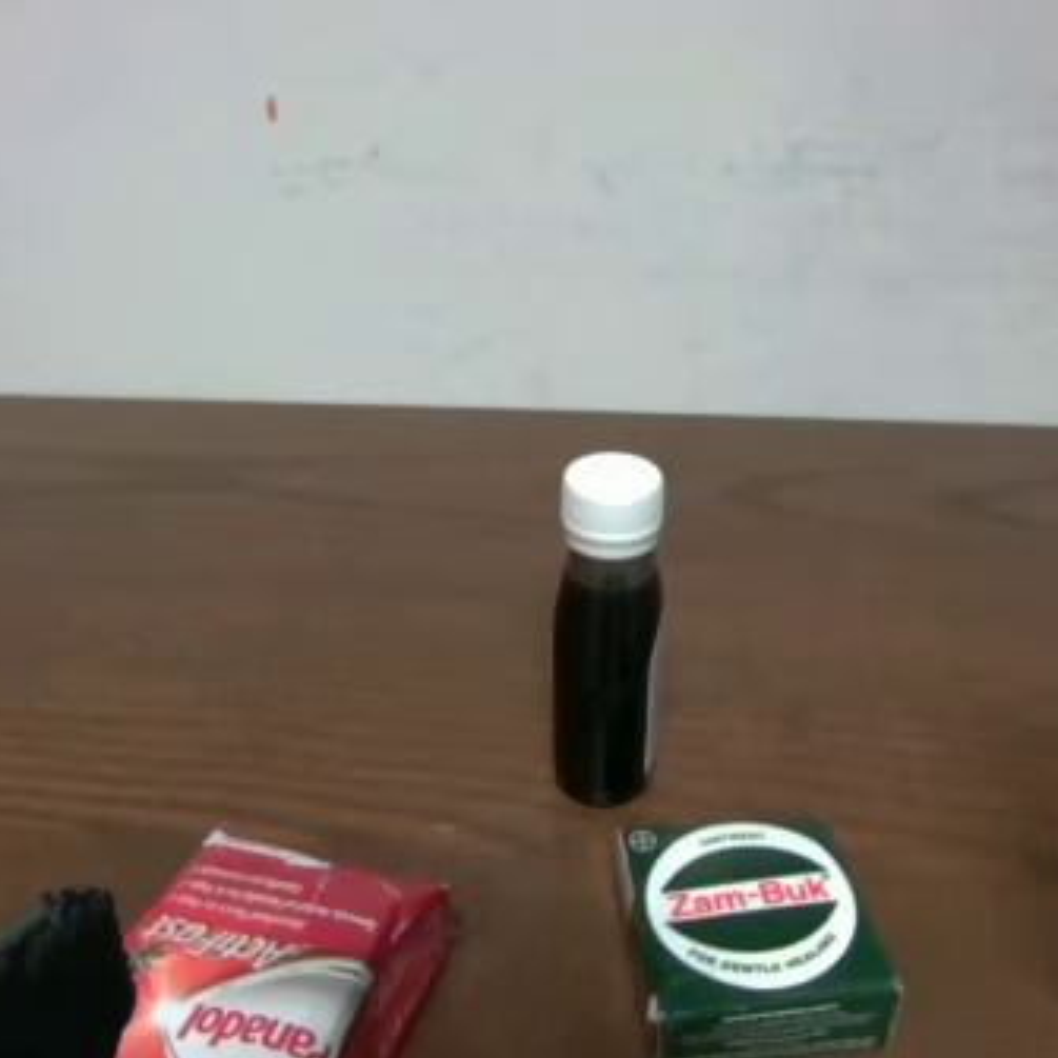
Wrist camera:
Is the arm more likely to bump nearby things while moving the green Zam-Buk box at (765, 967) than while moving the white cap at (614, 487)? yes
If a slot were just wide enough for the white cap at (614, 487) to pass through, could the green Zam-Buk box at (765, 967) pass through it too? no
